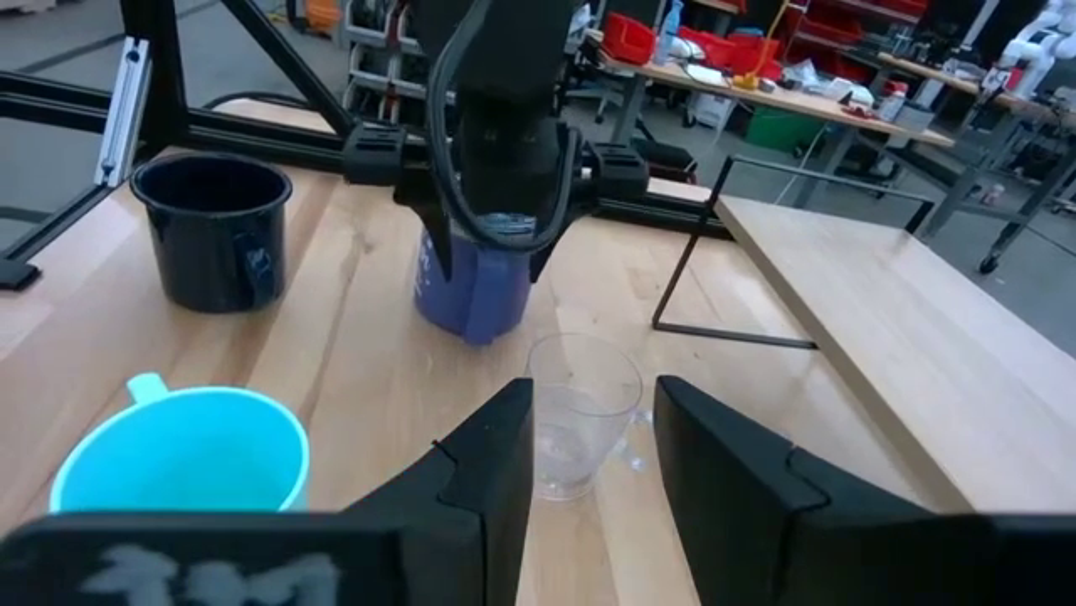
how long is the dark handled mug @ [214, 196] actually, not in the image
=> 12.3 centimeters.
